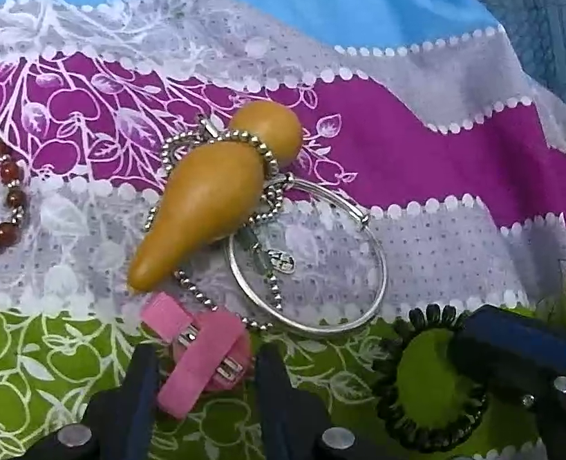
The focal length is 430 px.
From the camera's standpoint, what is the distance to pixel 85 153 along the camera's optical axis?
5.53 inches

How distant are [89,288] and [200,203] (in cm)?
4.4

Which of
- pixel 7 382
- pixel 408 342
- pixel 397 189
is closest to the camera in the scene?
pixel 7 382

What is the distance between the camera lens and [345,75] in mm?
192

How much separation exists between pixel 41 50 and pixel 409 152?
172mm

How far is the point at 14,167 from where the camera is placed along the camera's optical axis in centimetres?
13.1

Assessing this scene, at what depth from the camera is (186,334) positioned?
118 millimetres

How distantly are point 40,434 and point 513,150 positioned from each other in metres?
0.248

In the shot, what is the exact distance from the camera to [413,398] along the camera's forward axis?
0.137 meters

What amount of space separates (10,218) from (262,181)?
0.289ft

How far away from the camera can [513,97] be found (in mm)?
208

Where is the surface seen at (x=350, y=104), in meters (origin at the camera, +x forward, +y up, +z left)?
(0.191, 0.058, -0.033)

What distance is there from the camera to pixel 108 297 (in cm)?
12.3

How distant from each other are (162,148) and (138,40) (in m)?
0.067

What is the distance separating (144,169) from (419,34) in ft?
0.623

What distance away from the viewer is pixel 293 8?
0.735ft

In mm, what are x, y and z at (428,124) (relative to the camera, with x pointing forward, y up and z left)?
(229, 60, -85)

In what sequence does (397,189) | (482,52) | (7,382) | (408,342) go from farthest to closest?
(482,52)
(397,189)
(408,342)
(7,382)

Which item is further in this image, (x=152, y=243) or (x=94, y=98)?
(x=94, y=98)

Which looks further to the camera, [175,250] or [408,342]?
[408,342]

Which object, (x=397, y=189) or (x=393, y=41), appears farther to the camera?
(x=393, y=41)

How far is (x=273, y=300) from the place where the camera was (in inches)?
5.75

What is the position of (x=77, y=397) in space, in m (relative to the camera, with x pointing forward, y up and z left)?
(0.104, -0.048, 0.057)
